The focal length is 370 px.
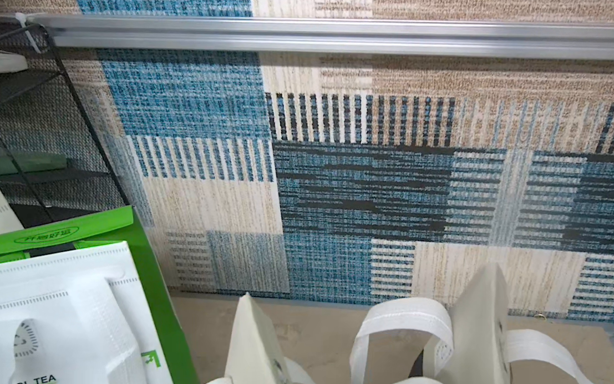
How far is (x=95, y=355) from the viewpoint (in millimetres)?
317

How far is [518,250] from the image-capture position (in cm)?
52.1

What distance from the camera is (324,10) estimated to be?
45.7 centimetres

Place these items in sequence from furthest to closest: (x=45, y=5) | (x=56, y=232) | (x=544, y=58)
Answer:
(x=45, y=5) → (x=544, y=58) → (x=56, y=232)

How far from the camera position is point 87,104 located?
0.594 meters

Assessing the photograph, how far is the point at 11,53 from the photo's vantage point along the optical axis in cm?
52.0

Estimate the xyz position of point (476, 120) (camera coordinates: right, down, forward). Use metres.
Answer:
(0.221, -0.085, 0.465)

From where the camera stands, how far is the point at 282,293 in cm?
66.3

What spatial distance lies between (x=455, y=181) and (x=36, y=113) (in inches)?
23.01

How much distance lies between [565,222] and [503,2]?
290mm

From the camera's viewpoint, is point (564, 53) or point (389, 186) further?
point (389, 186)

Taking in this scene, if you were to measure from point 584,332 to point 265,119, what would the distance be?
56.0 cm

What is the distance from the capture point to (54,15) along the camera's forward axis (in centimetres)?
51.2

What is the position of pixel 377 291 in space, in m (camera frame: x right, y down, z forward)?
(0.124, 0.159, 0.615)

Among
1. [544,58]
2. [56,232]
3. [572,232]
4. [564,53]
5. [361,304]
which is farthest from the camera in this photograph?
[361,304]

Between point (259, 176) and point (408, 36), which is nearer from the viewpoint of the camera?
point (408, 36)

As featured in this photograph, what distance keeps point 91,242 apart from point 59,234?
2.5cm

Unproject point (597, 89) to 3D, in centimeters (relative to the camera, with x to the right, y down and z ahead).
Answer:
(34.7, -11.5, 41.0)

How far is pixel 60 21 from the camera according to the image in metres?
0.508

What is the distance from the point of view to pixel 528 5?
39.7cm

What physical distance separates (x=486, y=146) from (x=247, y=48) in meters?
0.315

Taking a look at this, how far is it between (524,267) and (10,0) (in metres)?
0.759

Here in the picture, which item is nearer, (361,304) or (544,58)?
(544,58)
